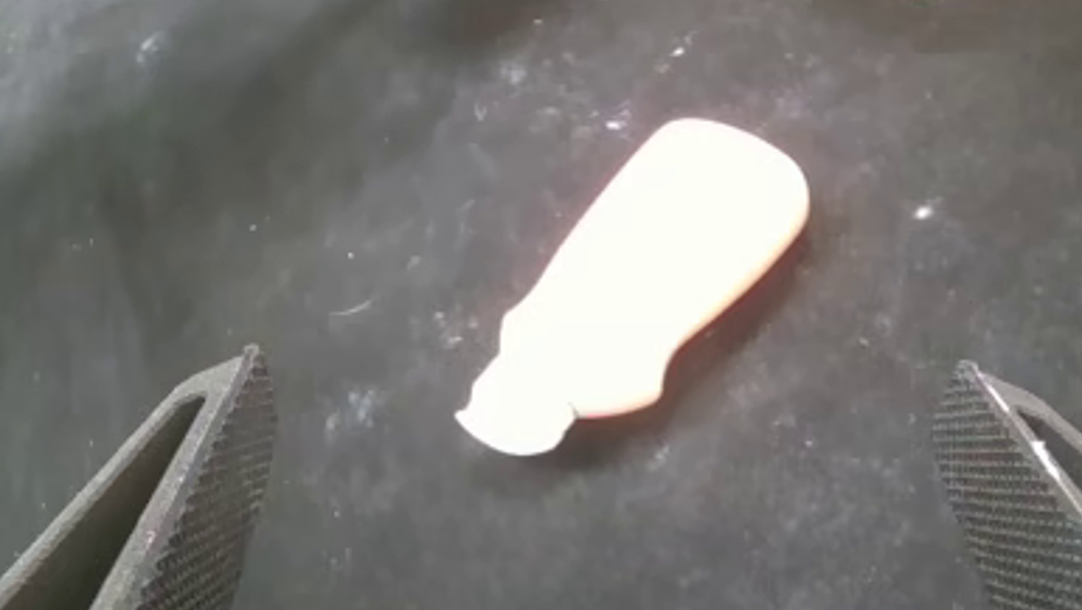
Question: Can u tell how long the pink squeeze bottle at pixel (656, 271) is
Say it as you would aloud.
Answer: twelve centimetres

Question: For my depth test, please say which of the pink squeeze bottle at pixel (656, 271) and the black table at pixel (209, 229) is the farther object.
Answer: the black table

